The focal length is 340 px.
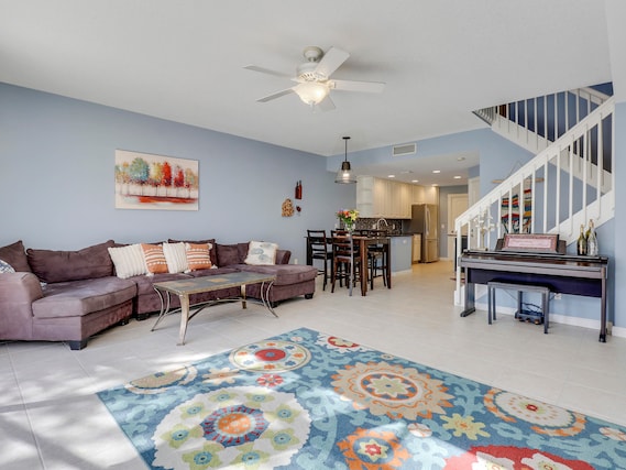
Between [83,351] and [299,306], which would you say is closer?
[83,351]

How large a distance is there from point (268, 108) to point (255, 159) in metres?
1.76

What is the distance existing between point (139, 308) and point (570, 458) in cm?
382

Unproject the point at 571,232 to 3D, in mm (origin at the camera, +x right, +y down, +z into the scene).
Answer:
(2861, -24, 3711)

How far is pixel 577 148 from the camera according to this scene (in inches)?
158

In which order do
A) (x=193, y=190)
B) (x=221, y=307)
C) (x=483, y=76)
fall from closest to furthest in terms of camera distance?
(x=483, y=76), (x=221, y=307), (x=193, y=190)

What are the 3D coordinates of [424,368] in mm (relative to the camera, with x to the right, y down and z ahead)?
(844, 1011, 2558)

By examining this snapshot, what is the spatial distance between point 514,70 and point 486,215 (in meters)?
1.94

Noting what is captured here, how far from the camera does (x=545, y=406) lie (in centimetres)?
201

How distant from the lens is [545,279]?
3.59 m

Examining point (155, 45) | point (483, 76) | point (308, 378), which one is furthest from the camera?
point (483, 76)

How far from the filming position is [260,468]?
1509 mm

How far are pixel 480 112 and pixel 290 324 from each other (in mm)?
3641

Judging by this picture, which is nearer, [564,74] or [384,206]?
[564,74]

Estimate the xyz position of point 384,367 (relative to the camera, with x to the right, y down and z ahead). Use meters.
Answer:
(0.55, 1.01, 2.58)

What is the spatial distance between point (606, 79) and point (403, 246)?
180 inches

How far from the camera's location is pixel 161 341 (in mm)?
3136

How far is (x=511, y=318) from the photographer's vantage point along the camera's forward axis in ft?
12.8

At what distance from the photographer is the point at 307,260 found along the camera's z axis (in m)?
6.67

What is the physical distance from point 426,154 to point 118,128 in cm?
469

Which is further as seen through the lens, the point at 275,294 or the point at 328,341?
the point at 275,294

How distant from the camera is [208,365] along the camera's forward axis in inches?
102

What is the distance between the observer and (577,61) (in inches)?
119
